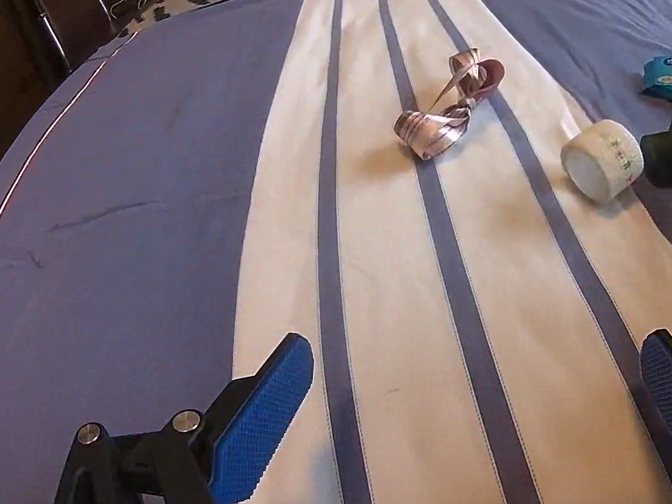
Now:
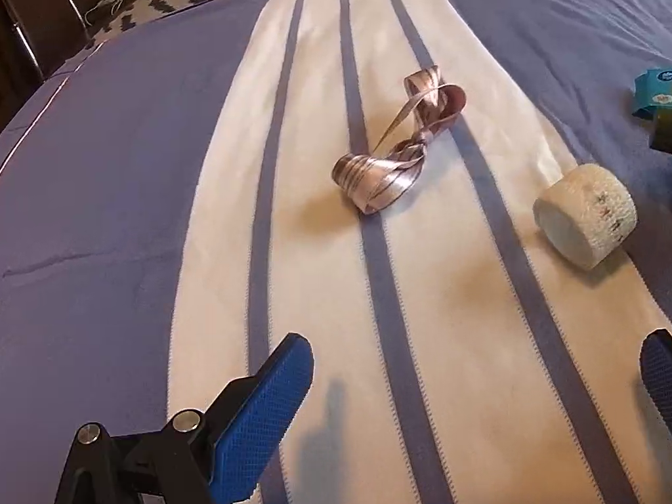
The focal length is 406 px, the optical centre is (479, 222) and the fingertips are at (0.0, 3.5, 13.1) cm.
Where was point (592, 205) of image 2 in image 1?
[607, 148]
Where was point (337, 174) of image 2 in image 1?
[399, 126]
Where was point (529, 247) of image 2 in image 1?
[557, 189]
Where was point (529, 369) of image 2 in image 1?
[563, 281]
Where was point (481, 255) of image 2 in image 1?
[518, 192]
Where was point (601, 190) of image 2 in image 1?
[614, 138]
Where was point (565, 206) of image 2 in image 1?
[586, 147]
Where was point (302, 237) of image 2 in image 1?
[366, 178]
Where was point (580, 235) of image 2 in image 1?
[599, 171]
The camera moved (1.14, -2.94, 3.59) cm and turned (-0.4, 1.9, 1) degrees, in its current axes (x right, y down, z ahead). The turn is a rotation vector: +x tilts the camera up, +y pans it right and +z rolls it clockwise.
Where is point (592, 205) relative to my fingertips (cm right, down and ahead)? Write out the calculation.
Match in image 1: (607, 148)
Lens distortion: small
With the camera's turn undone = (607, 148) rotated by (0.4, -1.9, -1) degrees = (591, 144)
Disparity in y = 144 - 205 = -61 px
Pixels from centre = 144 - 222 = -78 px
Depth = (focal length · move down - pixels from centre · move ahead) / disparity = (406 · (-2.94) - (-78) · 3.59) / (-61) = (-1193.64 - (-280.02)) / (-61) = -913.62 / (-61) = 15.0 cm
Right of the camera = (x - centre x) · depth / focal length = (592 - 479) · 15.0 / 406 = 4.2 cm
Down from the camera = (y - centre y) · depth / focal length = (205 - 222) · 15.0 / 406 = -0.6 cm
From the fingertips = (right, down, depth) - fingertips = (4.2, -0.6, 15.0) - (0.0, 3.5, 13.1) = (4.2, -4.1, 1.9) cm
Would closing now pinch that exact spot? no
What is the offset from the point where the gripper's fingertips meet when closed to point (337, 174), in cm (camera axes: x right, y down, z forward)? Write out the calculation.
Match in image 1: (399, 126)
Lens distortion: small
With the camera's turn undone = (399, 126) rotated by (0.4, -1.9, -1) degrees = (383, 124)
Disparity in y = 124 - 174 = -50 px
Pixels from centre = 124 - 222 = -98 px
Depth = (focal length · move down - pixels from centre · move ahead) / disparity = (406 · (-2.94) - (-98) · 3.59) / (-50) = (-1193.64 - (-351.82)) / (-50) = -841.82 / (-50) = 16.8 cm
Right of the camera ≈ -6.2 cm
Down from the camera ≈ -2.1 cm
From the fingertips = (right, down, depth) - fingertips = (-6.2, -2.1, 16.8) - (0.0, 3.5, 13.1) = (-6.2, -5.6, 3.7) cm
Would closing now pinch that exact spot? no
